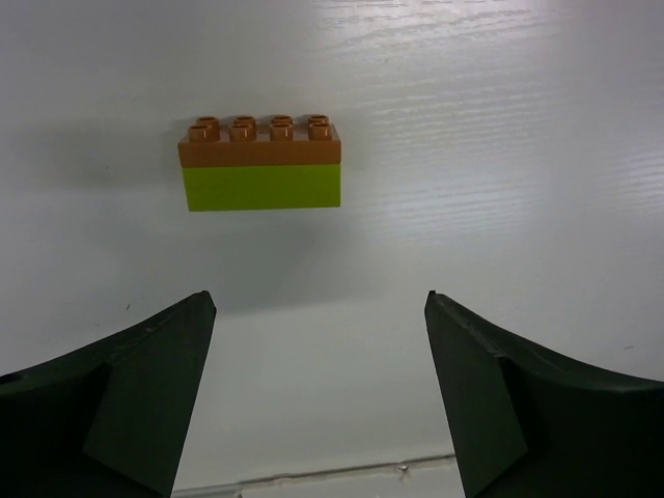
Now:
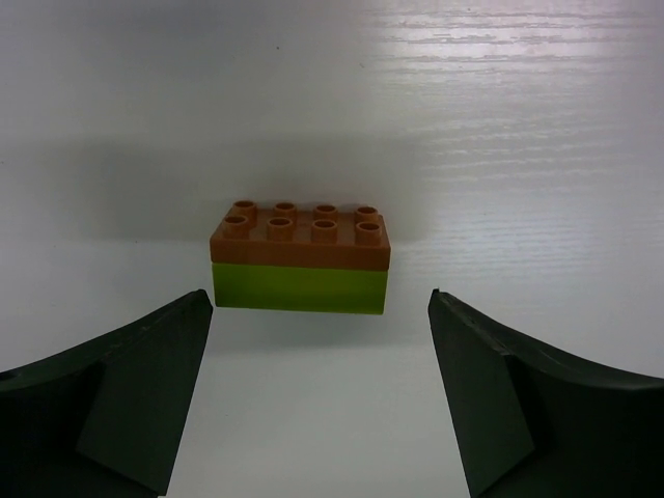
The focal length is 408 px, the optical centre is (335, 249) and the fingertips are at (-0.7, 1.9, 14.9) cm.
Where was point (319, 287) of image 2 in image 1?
[281, 184]
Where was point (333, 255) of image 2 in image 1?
[291, 151]
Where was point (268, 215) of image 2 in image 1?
[229, 126]
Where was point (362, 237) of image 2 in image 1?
[315, 133]
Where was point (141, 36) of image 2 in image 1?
out of view
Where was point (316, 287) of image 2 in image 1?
[279, 184]
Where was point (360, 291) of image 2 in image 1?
[317, 185]
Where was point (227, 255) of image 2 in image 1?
[196, 159]
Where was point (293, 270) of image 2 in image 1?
[256, 168]
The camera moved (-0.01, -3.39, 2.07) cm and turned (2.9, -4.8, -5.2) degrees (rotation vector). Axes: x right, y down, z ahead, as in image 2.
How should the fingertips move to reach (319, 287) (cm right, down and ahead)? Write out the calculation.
Match in image 1: (281, 184)
Lens distortion: small
Without the rotation = (281, 184) rotated by (-2.9, 4.8, 5.2) degrees = (321, 202)
Shift in y = 202 − 287 = -85 px
Pixels from centre = 202 − 249 = -47 px
Depth = (focal length × move down − pixels from centre × move ahead) ÷ shift = (408 × (-3.39) − (-47) × 2.07) ÷ (-85) = (-1383.12 − (-97.29)) ÷ (-85) = -1285.83 ÷ (-85) = 15.1 cm
Right of the camera = (x − centre x) × depth ÷ focal length = (319 − 335) × 15.1 ÷ 408 = -0.6 cm
Down from the camera = (y − centre y) × depth ÷ focal length = (287 − 249) × 15.1 ÷ 408 = 1.4 cm
Offset = (right, down, depth) − fingertips = (-0.6, 1.4, 15.1) − (-0.7, 1.9, 14.9) = (0.1, -0.5, 0.2) cm
Is that point where the fingertips would close? yes
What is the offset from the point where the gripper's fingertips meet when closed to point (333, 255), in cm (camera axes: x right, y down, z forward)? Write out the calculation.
Match in image 1: (291, 151)
Lens distortion: small
Without the rotation = (291, 151) rotated by (-2.9, 4.8, 5.2) degrees = (334, 171)
Shift in y = 171 − 255 = -84 px
Pixels from centre = 171 − 249 = -78 px
Depth = (focal length × move down − pixels from centre × move ahead) ÷ shift = (408 × (-3.39) − (-78) × 2.07) ÷ (-84) = (-1383.12 − (-161.46)) ÷ (-84) = -1221.66 ÷ (-84) = 14.5 cm
Right of the camera = (x − centre x) × depth ÷ focal length = (333 − 335) × 14.5 ÷ 408 = -0.1 cm
Down from the camera = (y − centre y) × depth ÷ focal length = (255 − 249) × 14.5 ÷ 408 = 0.2 cm
Offset = (right, down, depth) − fingertips = (-0.1, 0.2, 14.5) − (-0.7, 1.9, 14.9) = (0.6, -1.7, -0.4) cm
Is that point where the fingertips would close? maybe
